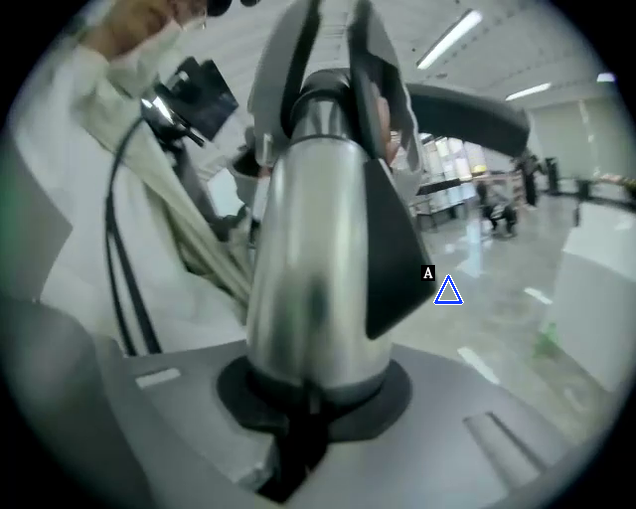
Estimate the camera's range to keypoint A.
About 109.4 centimeters

